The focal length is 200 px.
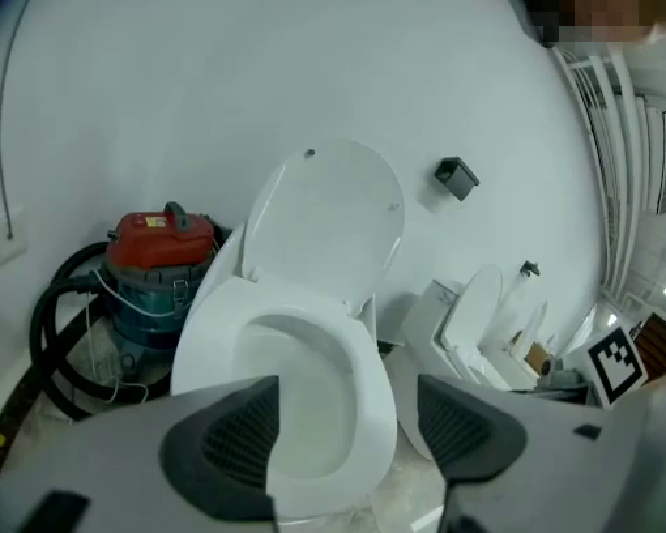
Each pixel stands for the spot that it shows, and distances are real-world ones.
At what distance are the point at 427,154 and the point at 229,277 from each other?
35.00 inches

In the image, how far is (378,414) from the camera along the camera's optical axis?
264 millimetres

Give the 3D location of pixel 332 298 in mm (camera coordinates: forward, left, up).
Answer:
(505, 2, -83)

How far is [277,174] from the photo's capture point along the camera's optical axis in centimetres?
41.3

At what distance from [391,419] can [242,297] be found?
1.120 ft

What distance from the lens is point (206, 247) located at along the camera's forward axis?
50.9 centimetres

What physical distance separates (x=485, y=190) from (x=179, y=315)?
1.391 m

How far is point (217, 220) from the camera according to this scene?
2.427 feet

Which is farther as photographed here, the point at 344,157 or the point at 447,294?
the point at 447,294

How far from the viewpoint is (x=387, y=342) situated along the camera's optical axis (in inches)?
45.39

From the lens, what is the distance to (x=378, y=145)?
2.369ft

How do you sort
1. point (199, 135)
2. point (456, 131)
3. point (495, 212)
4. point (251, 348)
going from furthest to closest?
point (495, 212) > point (456, 131) > point (199, 135) > point (251, 348)

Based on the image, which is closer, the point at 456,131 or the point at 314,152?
the point at 314,152

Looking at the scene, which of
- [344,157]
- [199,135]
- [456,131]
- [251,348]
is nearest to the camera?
[251,348]

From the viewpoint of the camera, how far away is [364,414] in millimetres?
260

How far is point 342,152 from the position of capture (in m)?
0.445

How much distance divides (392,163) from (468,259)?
0.714m

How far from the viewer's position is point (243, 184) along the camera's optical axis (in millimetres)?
709

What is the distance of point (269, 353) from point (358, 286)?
0.913ft

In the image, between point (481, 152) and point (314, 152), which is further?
point (481, 152)

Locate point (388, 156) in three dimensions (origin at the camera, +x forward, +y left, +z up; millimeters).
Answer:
(743, -220, 458)

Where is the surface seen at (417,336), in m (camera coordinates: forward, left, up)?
(0.817, -0.383, -0.318)

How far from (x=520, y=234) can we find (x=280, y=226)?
1502 mm
